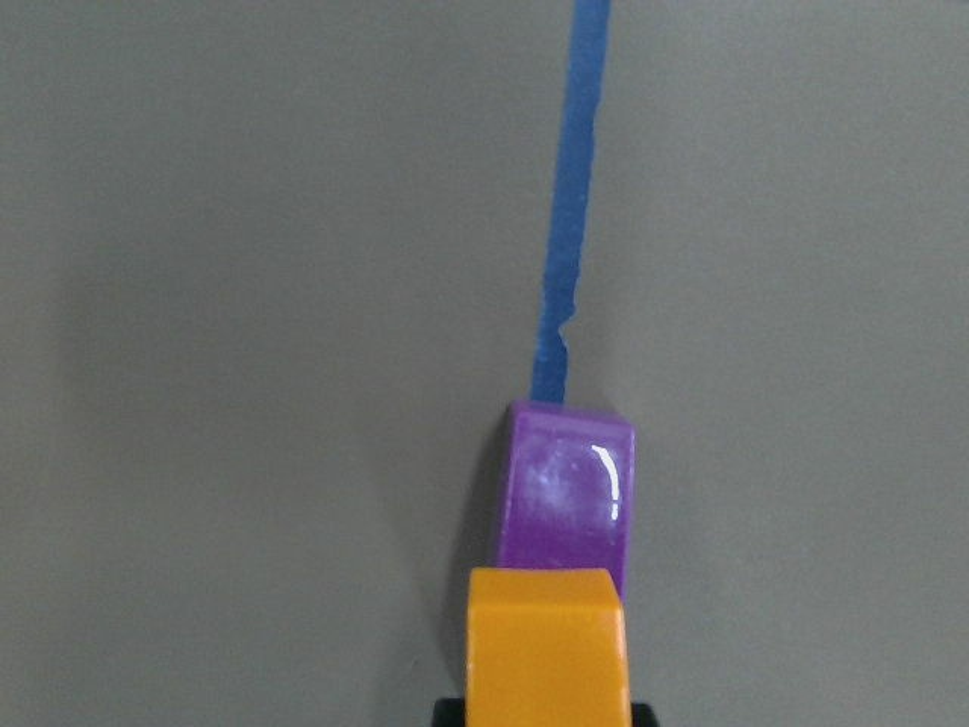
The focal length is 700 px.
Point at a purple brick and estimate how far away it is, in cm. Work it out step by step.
Position in the image: (567, 508)
Endpoints: (505, 490), (632, 503)
Apparent size = √((632 - 505)² + (503 - 490)²) = 128 px
Real size ≈ 3.1 cm
Distance = focal length · real size / apparent size = 700 · 3.1 / 128 = 17.0 cm
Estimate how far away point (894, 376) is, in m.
0.195
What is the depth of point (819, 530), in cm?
19.9
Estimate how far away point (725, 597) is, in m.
0.201
